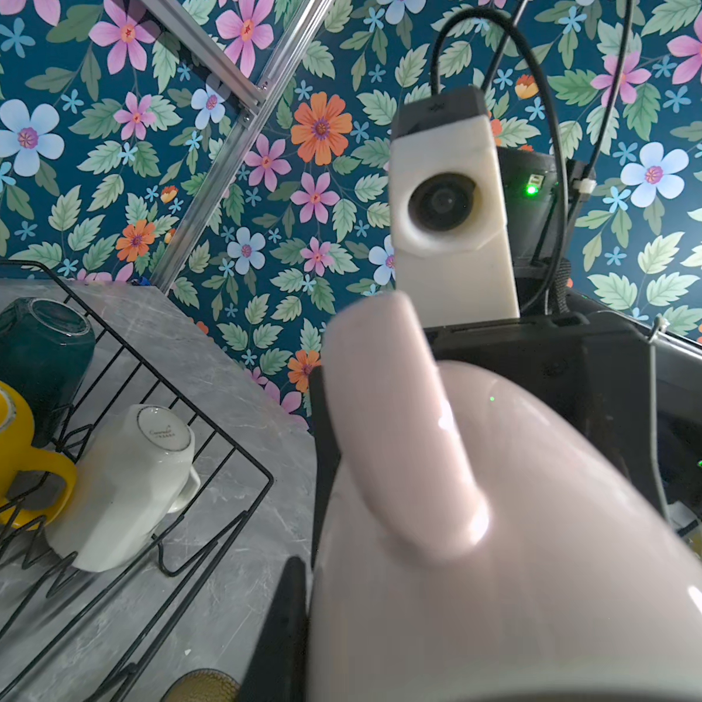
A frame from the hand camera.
Does the white mug at column 136, row 476 appear somewhere other than right of the photo's centre?
=> yes
If you scatter-plot the objects' pixel coordinates on matplotlib's default y-up axes without inverting them, which of the white mug at column 136, row 476 or the dark green mug at column 35, row 349 is plotted lower?
=> the dark green mug
